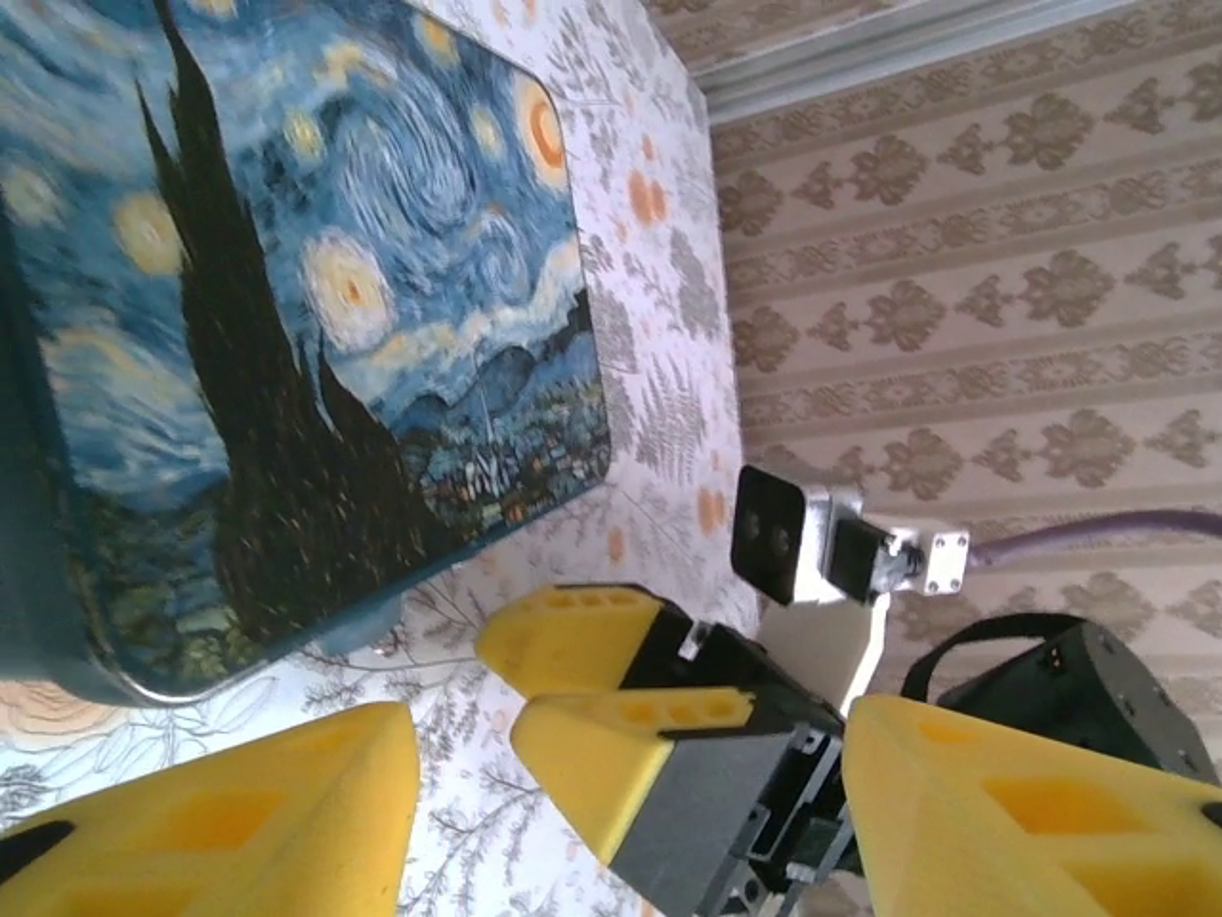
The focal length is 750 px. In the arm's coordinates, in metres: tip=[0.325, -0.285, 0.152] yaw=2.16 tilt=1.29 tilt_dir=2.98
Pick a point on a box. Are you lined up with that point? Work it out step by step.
Box: pixel (325, 325)
Spot straight below the gripper: left of the image
Error right in the image: about -0.001 m
Error up in the image: about 0.072 m
Image right, in the arm's axes = (cos(yaw), sin(yaw)) = (cos(2.16), sin(2.16)) = (-0.556, 0.831)
Image up, in the arm's axes = (-sin(yaw), cos(yaw)) = (-0.831, -0.556)
Move = error right * image right + error up * image up = -0.001 * (-0.556, 0.831) + 0.072 * (-0.831, -0.556) = (-0.059, -0.041) m
Target = tip + move = (0.325, -0.285) + (-0.059, -0.041) = (0.266, -0.326) m
Distance to move = sqrt((-0.059)^2 + (-0.041)^2) = 0.072 m
Lined up (within 0.02 m)? 0.072 >= 0.02, so no
